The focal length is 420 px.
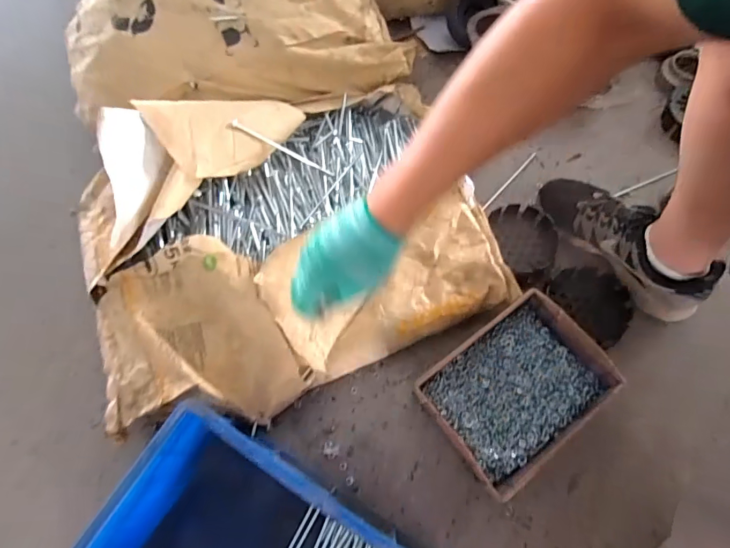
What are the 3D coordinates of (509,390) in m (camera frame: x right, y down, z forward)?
(0.210, 0.168, 0.607)

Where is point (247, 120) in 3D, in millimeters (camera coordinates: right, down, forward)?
(-183, -239, 653)

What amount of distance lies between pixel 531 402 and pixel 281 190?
0.513 m

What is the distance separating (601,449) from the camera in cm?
61.7

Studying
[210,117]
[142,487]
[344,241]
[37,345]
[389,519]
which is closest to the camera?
[344,241]

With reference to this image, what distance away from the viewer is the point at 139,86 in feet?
2.284

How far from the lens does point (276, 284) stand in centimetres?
58.2

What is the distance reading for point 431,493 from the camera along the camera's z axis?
572 mm

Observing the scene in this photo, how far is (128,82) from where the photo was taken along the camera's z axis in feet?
2.282

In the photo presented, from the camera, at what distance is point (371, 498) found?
57.5 cm

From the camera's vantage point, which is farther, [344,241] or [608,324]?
[608,324]

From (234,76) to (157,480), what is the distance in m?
0.603

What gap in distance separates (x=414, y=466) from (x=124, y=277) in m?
0.505

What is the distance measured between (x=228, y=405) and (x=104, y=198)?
38.6cm

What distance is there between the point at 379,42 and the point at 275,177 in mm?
315

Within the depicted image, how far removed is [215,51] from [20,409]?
0.643 metres

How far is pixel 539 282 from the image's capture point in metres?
0.691

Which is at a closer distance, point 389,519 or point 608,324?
point 389,519

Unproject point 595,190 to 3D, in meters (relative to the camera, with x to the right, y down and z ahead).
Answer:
(0.388, -0.141, 0.706)

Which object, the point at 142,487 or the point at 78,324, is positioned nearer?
the point at 142,487

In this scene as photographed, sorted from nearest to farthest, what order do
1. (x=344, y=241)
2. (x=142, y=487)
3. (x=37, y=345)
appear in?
(x=344, y=241) → (x=142, y=487) → (x=37, y=345)

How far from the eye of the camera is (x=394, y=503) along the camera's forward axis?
57.2cm

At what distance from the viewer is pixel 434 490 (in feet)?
1.880
